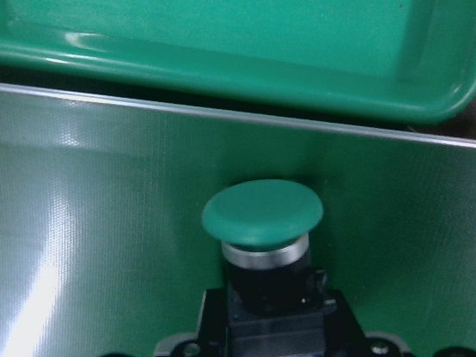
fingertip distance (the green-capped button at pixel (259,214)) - 5.5 centimetres
